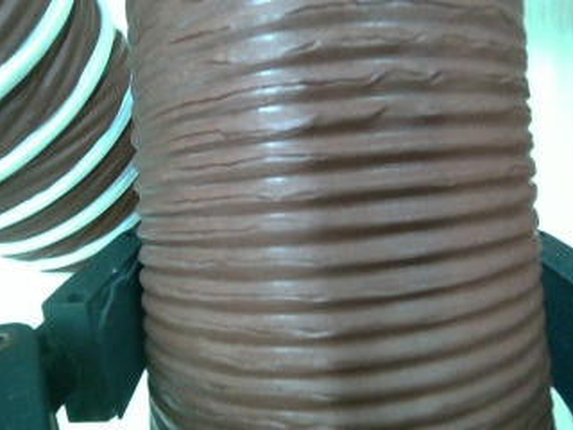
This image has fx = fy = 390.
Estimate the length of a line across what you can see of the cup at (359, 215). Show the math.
Real span ≈ 6.8 cm
Edge pixels: (142, 215), (536, 215)
Apparent span = 536 - 142 = 394 px
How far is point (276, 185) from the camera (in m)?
0.054
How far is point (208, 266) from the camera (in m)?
0.060
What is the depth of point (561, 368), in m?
0.070
